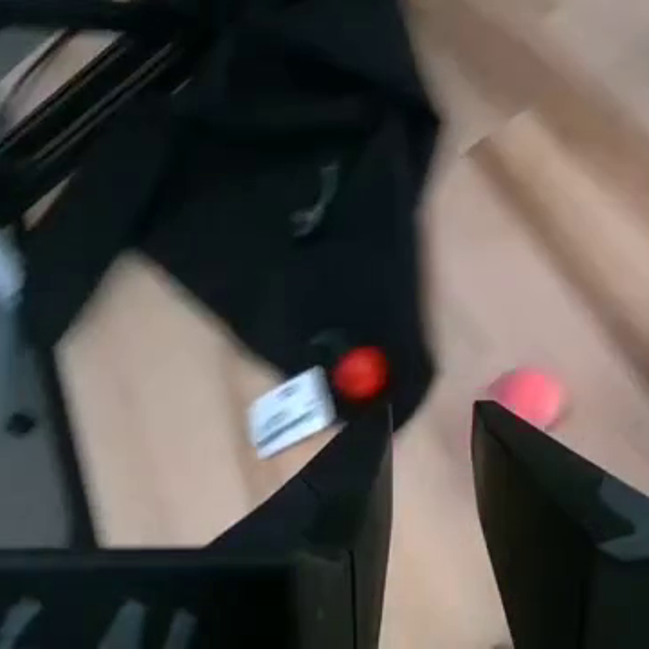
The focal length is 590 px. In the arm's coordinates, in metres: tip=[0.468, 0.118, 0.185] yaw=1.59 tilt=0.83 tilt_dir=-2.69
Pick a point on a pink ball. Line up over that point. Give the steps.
Pink ball: at (529, 392)
Going straight down, the gripper lands at: (576, 504)
Gap right in the picture ≈ -0.012 m
Gap up in the picture ≈ 0.048 m
Picture right, in the arm's axes = (cos(yaw), sin(yaw)) = (cos(1.59), sin(1.59)) = (-0.019, 1.000)
Picture up, in the arm's axes = (-sin(yaw), cos(yaw)) = (-1.000, -0.019)
Move = gap right × picture right + gap up × picture up = -0.012 × (-0.019, 1.000) + 0.048 × (-1.000, -0.019) = (-0.048, -0.013) m
New position = tip + move = (0.468, 0.118) + (-0.048, -0.013) = (0.420, 0.105) m
Length of the move = √((-0.048)² + (-0.013)²) = 0.050 m
Lined up before moving (within 0.02 m)? 0.050 ≥ 0.02, so no
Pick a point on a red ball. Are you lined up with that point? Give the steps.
Red ball: at (361, 372)
Going straight down, the gripper lands at: (576, 504)
Gap right in the picture ≈ -0.098 m
Gap up in the picture ≈ 0.069 m
Picture right, in the arm's axes = (cos(yaw), sin(yaw)) = (cos(1.59), sin(1.59)) = (-0.019, 1.000)
Picture up, in the arm's axes = (-sin(yaw), cos(yaw)) = (-1.000, -0.019)
Move = gap right × picture right + gap up × picture up = -0.098 × (-0.019, 1.000) + 0.069 × (-1.000, -0.019) = (-0.067, -0.099) m
New position = tip + move = (0.468, 0.118) + (-0.067, -0.099) = (0.401, 0.019) m
Length of the move = √((-0.067)² + (-0.099)²) = 0.120 m
Lined up (within 0.02 m)? 0.120 ≥ 0.02, so no
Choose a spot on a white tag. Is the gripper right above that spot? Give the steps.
White tag: at (285, 413)
Going straight down, the gripper lands at: (576, 504)
Gap right in the picture ≈ -0.154 m
Gap up in the picture ≈ 0.055 m
Picture right, in the arm's axes = (cos(yaw), sin(yaw)) = (cos(1.59), sin(1.59)) = (-0.019, 1.000)
Picture up, in the arm's axes = (-sin(yaw), cos(yaw)) = (-1.000, -0.019)
Move = gap right × picture right + gap up × picture up = -0.154 × (-0.019, 1.000) + 0.055 × (-1.000, -0.019) = (-0.052, -0.155) m
New position = tip + move = (0.468, 0.118) + (-0.052, -0.155) = (0.416, -0.037) m
Length of the move = √((-0.052)² + (-0.155)²) = 0.163 m
Lined up (within 0.02 m)? 0.163 ≥ 0.02, so no
